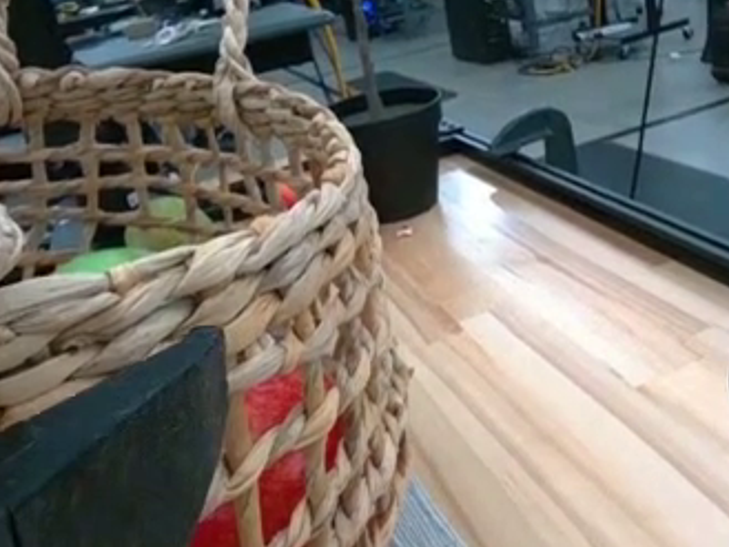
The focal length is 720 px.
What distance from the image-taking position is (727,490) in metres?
0.286

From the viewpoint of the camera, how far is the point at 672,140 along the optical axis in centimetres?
346.5

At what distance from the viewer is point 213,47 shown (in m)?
1.109

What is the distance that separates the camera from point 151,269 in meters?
0.138

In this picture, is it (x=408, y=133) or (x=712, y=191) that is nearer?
(x=408, y=133)

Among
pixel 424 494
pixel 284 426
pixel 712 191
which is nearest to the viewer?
pixel 284 426

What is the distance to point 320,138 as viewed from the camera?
0.248 m

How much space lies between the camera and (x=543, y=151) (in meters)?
0.757

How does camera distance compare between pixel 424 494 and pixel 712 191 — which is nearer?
pixel 424 494

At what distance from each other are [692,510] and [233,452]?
8.32 inches

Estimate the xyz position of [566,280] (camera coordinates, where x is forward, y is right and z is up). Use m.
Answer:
(0.475, 0.136, -0.004)

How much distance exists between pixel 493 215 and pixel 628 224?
0.127 meters

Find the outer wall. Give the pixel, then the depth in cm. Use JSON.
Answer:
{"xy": [275, 273], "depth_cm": 16.1}

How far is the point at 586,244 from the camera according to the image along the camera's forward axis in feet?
1.695

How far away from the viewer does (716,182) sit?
285.7 cm

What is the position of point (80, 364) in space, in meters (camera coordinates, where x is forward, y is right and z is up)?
(0.130, -0.049, -0.016)

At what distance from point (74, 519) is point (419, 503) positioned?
0.875ft

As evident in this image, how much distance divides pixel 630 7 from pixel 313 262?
5.895 metres
